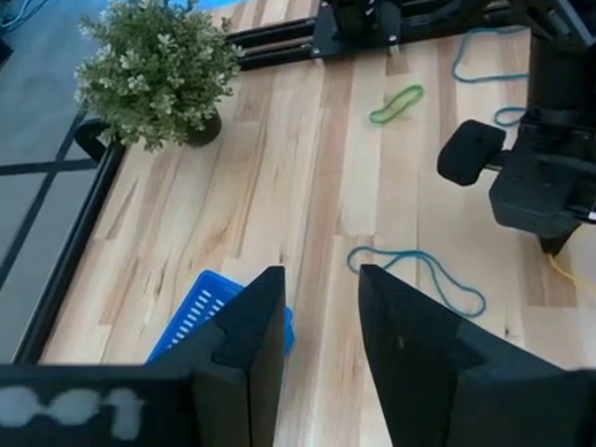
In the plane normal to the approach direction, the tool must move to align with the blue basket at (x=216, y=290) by 8.4 centimeters to the left and 18.0 centimeters down.
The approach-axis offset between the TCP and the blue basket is 30.3 centimeters.
